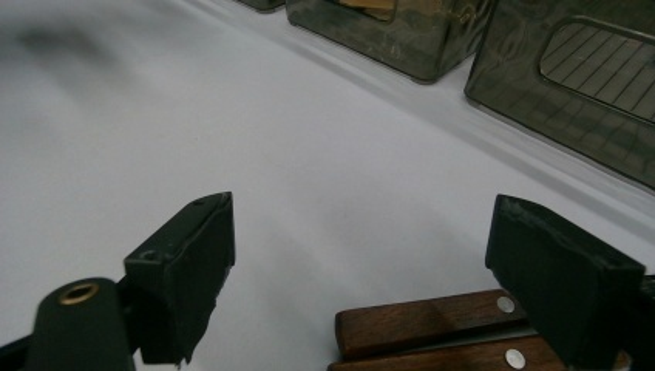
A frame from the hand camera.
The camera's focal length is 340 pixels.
Question: Which of the two, the spot at pixel (62, 39) or the spot at pixel (192, 218), is further from the camera?
Answer: the spot at pixel (62, 39)

Question: checking depth order, the spot at pixel (65, 215) or the spot at pixel (243, 319) nearer the camera?
Answer: the spot at pixel (243, 319)

Question: Guess how far the spot at pixel (458, 337) is from the lens. Give it in millimetres.
Answer: roughly 117 millimetres

Question: Determine whether the spot at pixel (614, 122) or the spot at pixel (402, 303) is closer to the camera.
Answer: the spot at pixel (402, 303)

Question: Not the pixel distance, the real one: how far is the spot at pixel (65, 215) from the spot at pixel (243, 319)? Give it in millimetres.
Answer: roughly 112 millimetres

Question: Can you measure the spot at pixel (192, 218) to the spot at pixel (458, 337)? Give it in millimetres.
Answer: roughly 98 millimetres

Question: I'm wondering how far the spot at pixel (614, 122) is from the spot at pixel (62, 39). Give it in millimetres.
Answer: roughly 402 millimetres

